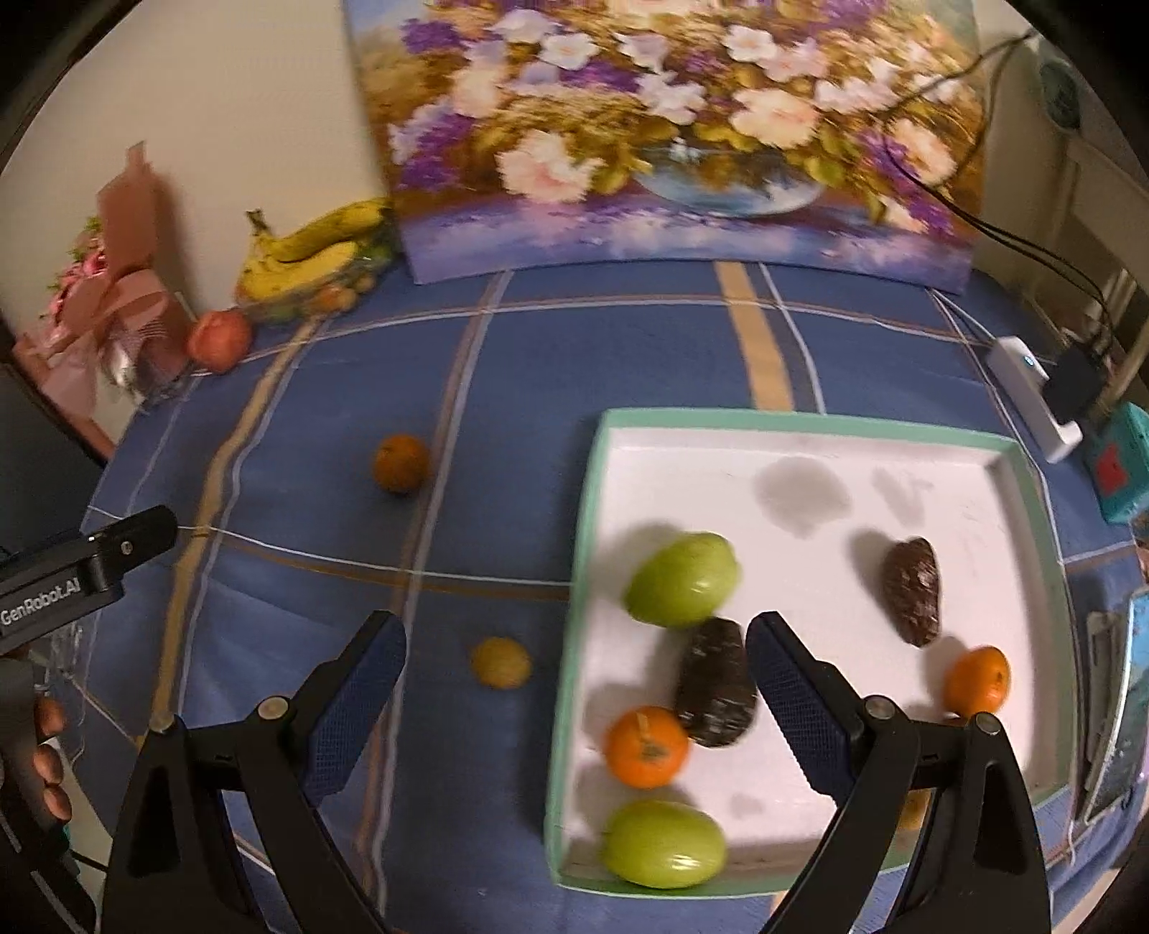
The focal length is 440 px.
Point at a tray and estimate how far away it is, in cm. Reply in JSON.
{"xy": [811, 497], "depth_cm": 21.9}
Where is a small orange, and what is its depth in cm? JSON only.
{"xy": [648, 743], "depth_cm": 14.6}
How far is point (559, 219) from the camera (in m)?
0.336
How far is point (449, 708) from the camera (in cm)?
19.3
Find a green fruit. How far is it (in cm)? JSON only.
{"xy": [680, 585], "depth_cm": 17.5}
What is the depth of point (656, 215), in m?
0.324
